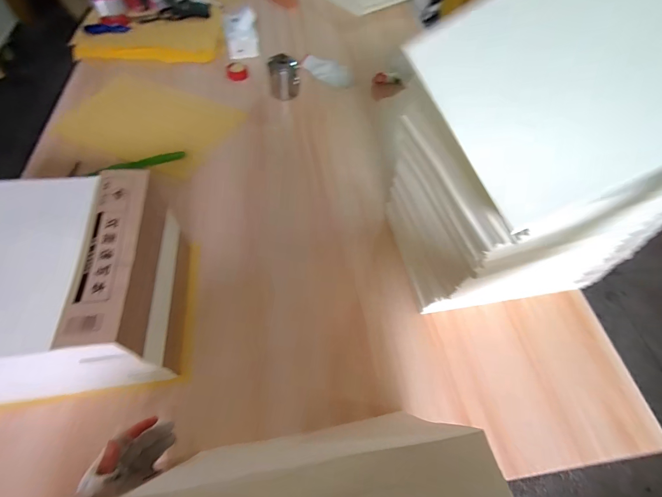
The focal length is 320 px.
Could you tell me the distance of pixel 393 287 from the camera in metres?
0.65

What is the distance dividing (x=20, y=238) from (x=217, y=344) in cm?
44.2

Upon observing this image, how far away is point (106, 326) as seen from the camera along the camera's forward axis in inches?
14.16

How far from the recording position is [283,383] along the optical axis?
0.56 meters

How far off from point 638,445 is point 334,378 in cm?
51.8

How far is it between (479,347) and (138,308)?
582 mm

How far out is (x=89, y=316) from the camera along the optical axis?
0.36m

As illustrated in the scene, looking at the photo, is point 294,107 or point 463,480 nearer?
point 463,480

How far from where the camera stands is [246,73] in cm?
103.8

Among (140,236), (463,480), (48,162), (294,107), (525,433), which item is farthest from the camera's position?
(294,107)

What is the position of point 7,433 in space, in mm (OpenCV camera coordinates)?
(-487, 279, 479)

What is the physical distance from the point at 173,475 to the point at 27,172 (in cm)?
78.6

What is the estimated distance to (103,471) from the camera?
1.105ft

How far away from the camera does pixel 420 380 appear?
568 mm

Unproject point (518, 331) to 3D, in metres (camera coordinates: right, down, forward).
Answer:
(0.373, 0.164, 0.631)

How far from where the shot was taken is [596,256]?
1.960ft

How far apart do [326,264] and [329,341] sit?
0.16m

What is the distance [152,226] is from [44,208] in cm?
36.3

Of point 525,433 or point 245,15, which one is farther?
point 245,15

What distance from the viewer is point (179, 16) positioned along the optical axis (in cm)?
111.7

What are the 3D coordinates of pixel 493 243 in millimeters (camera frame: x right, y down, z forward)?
(197, -6, 385)

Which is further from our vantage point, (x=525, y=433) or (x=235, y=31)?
(x=235, y=31)

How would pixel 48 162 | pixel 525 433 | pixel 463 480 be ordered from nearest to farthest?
pixel 463 480
pixel 525 433
pixel 48 162
